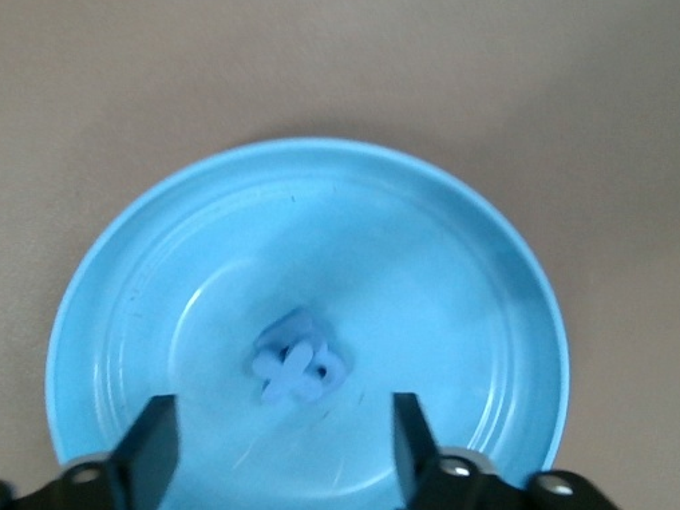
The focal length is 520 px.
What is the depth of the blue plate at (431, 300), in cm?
19.1
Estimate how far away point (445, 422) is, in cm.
21.9
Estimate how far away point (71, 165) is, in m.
0.204
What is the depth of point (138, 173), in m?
0.206
